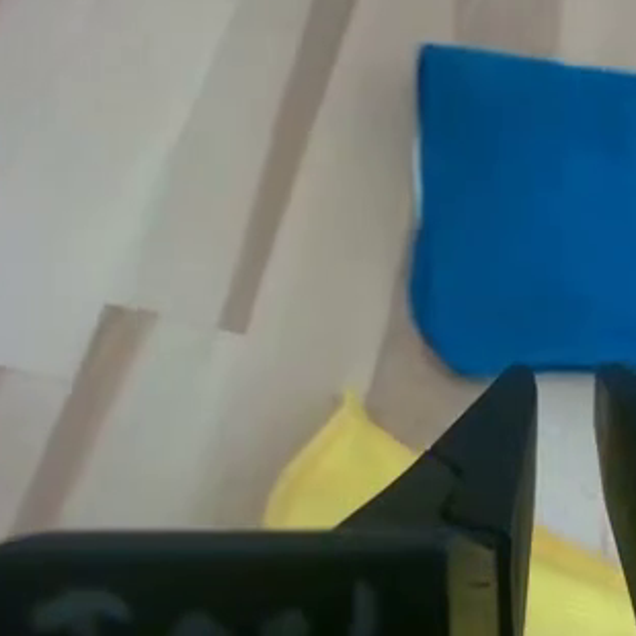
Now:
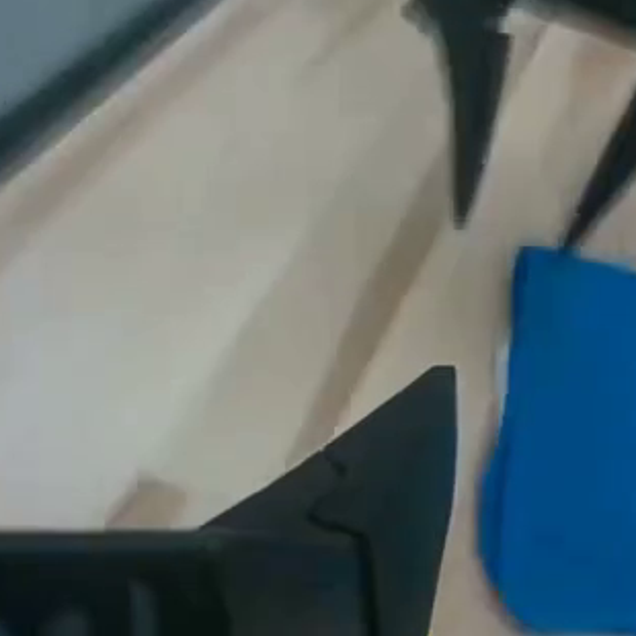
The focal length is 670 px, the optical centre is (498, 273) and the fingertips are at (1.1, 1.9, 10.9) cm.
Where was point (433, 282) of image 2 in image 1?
[342, 91]
